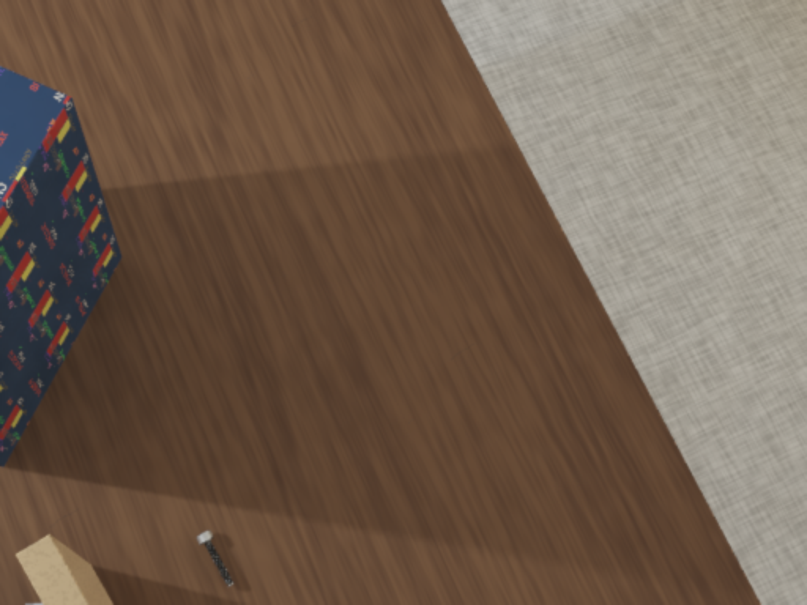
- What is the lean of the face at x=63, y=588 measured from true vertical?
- 90°
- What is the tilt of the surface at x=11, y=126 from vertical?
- 90°
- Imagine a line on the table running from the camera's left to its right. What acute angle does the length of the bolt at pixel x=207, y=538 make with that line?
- 59°
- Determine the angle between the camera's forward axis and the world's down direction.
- 21°
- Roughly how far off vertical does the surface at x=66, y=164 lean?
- 0°
